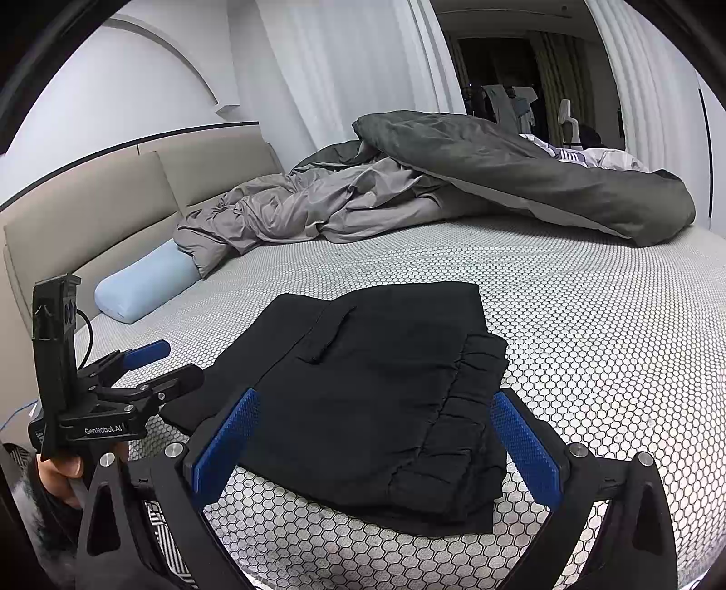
(1) Next: point <579, 199> or the pale blue pillow, which is closer to the camera?
Solution: Point <579, 199>
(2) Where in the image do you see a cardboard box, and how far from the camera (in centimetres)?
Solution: Can't see any cardboard box
